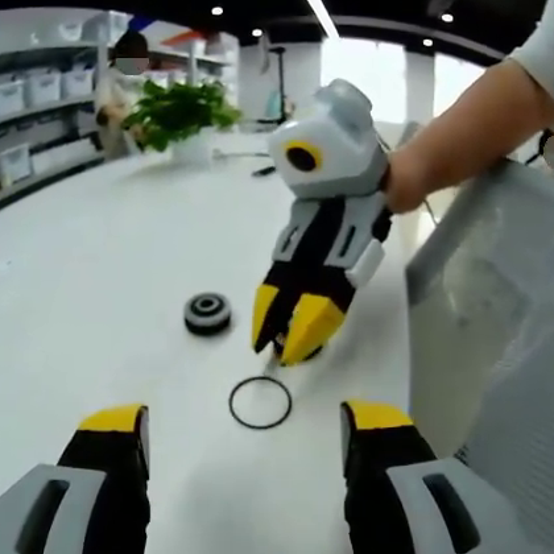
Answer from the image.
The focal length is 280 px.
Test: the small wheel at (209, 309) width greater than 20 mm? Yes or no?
yes
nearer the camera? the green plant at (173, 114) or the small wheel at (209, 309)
The small wheel.
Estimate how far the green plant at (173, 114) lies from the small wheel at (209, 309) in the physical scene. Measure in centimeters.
Just about 71.4 cm.
